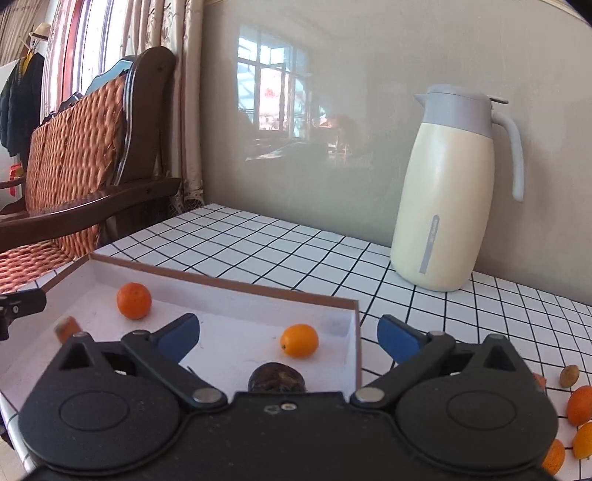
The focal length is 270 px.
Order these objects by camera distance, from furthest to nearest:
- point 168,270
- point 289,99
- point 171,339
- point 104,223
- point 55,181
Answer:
point 55,181 > point 104,223 > point 289,99 > point 168,270 > point 171,339

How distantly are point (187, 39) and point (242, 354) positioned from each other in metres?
0.698

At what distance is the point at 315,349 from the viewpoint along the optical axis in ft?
0.774

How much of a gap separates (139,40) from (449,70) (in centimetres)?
78.4

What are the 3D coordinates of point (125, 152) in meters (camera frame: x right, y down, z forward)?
(-0.374, -0.229, 0.526)

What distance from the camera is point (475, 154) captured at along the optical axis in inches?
10.56

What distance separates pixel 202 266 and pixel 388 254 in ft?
0.987

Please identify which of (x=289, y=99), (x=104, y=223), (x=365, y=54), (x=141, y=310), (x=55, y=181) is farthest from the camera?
(x=55, y=181)

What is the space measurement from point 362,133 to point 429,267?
27.3 centimetres

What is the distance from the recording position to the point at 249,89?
53.7 centimetres

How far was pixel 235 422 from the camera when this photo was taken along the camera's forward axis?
0.159 ft

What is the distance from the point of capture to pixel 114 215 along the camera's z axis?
0.490 metres

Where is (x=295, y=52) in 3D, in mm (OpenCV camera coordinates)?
(13, -405, 456)

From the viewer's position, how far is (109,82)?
52.3 centimetres

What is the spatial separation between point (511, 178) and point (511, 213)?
6.2 centimetres

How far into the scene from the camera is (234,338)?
0.845 feet

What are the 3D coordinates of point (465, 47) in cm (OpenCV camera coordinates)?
(30.1, -34.8, 29.8)

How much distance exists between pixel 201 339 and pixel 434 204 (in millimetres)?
310

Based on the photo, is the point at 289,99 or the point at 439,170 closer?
the point at 439,170

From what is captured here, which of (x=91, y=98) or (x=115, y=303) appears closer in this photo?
(x=115, y=303)

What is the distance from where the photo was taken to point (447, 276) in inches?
13.08

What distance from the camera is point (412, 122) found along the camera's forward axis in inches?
16.00

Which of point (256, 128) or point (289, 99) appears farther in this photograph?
point (256, 128)
